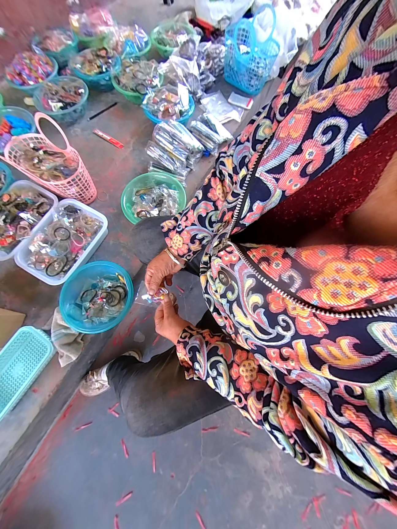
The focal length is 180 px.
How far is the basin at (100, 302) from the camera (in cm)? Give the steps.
Edge pixels: (59, 298), (133, 298)
Physical size: about 25.3 cm
Size in pixels = 133 - 59 = 74 px
Distance = focal length * physical size / size in pixels = 180 * 25.3 / 74 = 61.5 cm
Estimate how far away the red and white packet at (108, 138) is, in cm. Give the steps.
Edge pixels: (93, 130), (123, 147)
Physical size: about 16.0 cm
Size in pixels = sqrt((123 - 93)^2 + (147 - 130)^2) = 34 px
Distance = focal length * physical size / size in pixels = 180 * 16.0 / 34 = 84.7 cm
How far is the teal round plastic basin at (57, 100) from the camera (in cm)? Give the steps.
Edge pixels: (33, 98), (88, 98)
Physical size: about 26.6 cm
Size in pixels = 88 - 33 = 55 px
Distance = focal length * physical size / size in pixels = 180 * 26.6 / 55 = 87.1 cm
